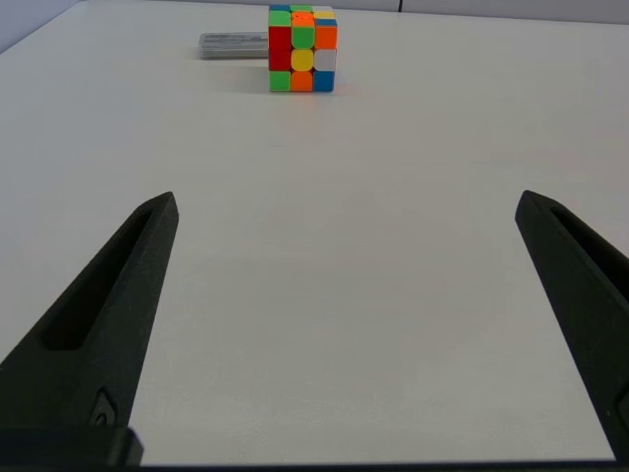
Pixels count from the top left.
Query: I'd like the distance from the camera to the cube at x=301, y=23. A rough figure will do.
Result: The depth is 14in.
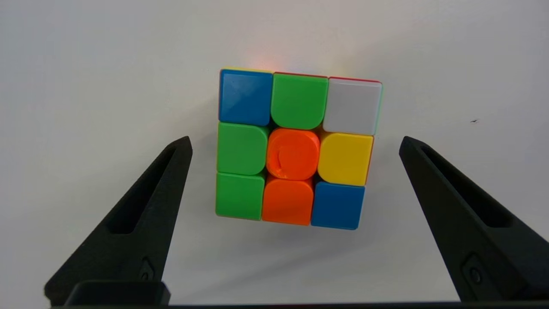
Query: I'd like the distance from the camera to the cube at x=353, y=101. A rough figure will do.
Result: The depth is 4in.
